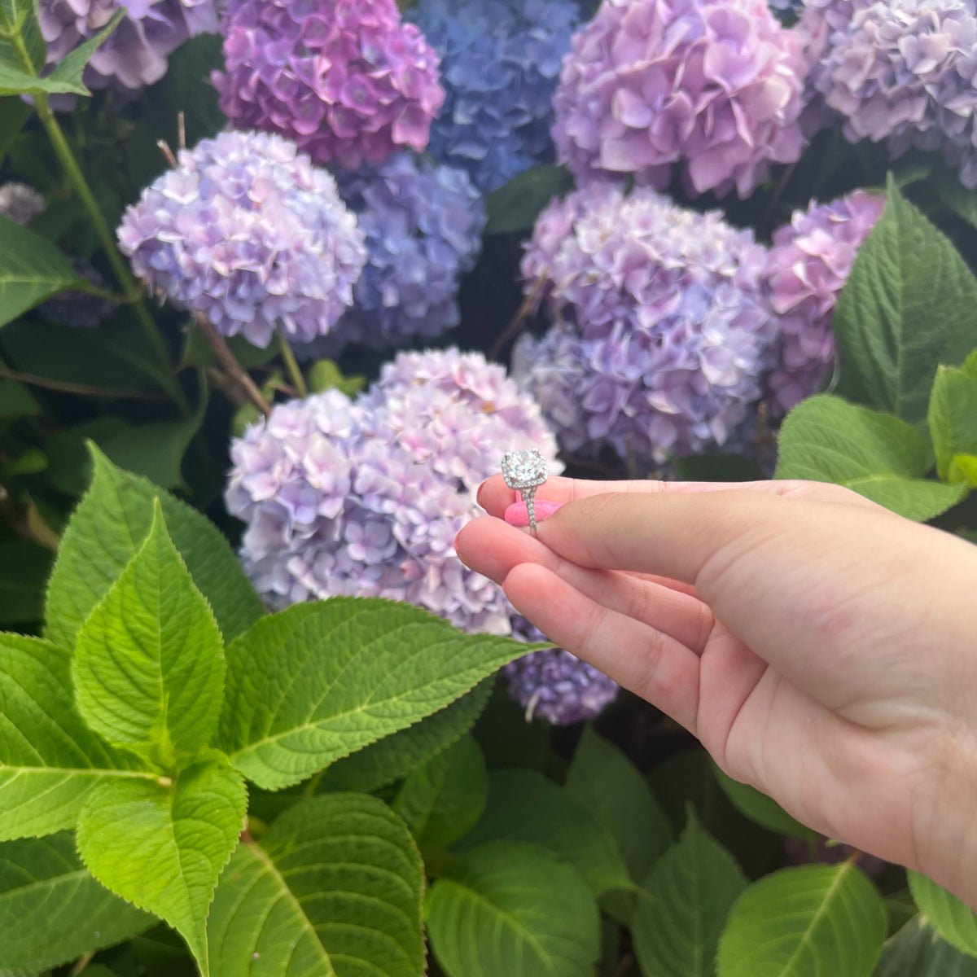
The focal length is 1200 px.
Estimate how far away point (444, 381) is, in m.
0.53
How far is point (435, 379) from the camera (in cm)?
53.0
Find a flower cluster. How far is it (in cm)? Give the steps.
Position in the image: (382, 488)
Opposite edges: (244, 561), (534, 405)
Size in the image = sqrt((534 - 244)^2 + (561 - 405)^2) = 329 px
True size: about 13.7 cm
Depth = focal length * true size / size in the image = 1200 * 13.7 / 329 = 50.0 cm
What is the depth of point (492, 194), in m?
0.62
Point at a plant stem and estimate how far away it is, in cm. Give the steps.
Position in the image: (108, 246)
Opposite edges: (20, 44), (187, 416)
Size in the image = sqrt((187 - 20)^2 + (416 - 44)^2) = 408 px
True size: about 18.7 cm
Depth = focal length * true size / size in the image = 1200 * 18.7 / 408 = 55.0 cm
